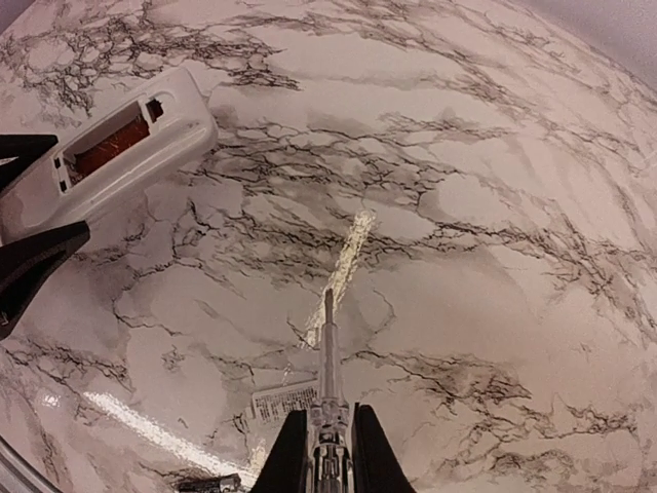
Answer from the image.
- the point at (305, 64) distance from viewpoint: 30 cm
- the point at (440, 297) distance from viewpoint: 23 cm
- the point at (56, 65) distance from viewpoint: 30 cm
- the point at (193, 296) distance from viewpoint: 23 cm
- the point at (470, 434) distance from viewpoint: 20 cm
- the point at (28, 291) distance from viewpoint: 13 cm
